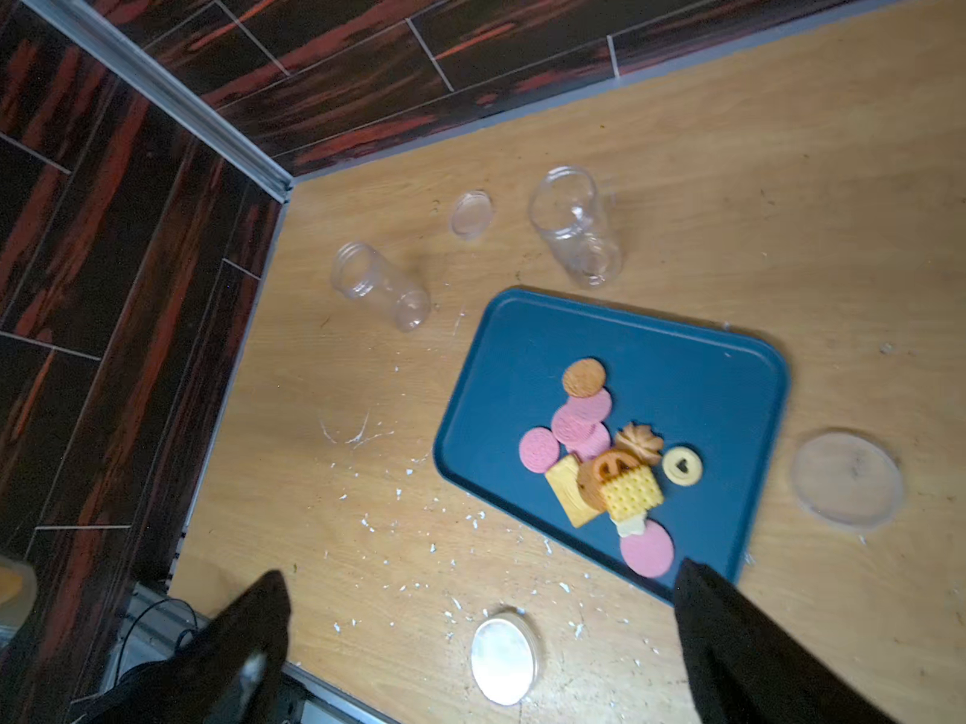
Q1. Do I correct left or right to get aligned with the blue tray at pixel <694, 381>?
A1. It's right for the blue tray at pixel <694, 381>.

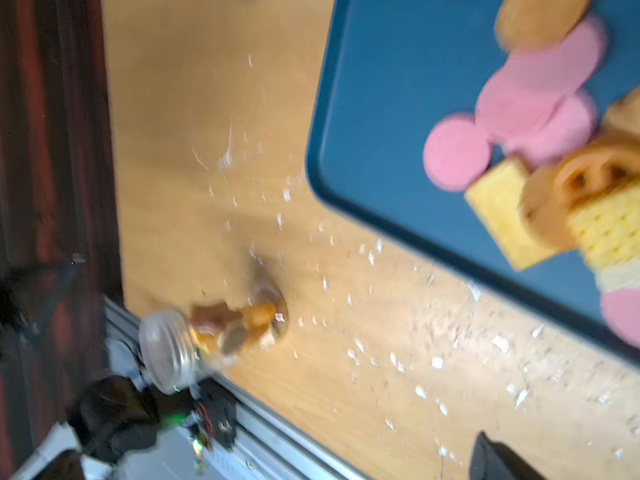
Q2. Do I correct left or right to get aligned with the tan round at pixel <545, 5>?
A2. It's right for the tan round at pixel <545, 5>.

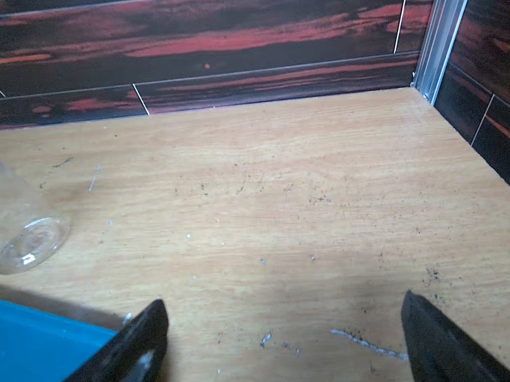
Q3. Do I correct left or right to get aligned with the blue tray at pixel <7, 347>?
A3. It's left for the blue tray at pixel <7, 347>.

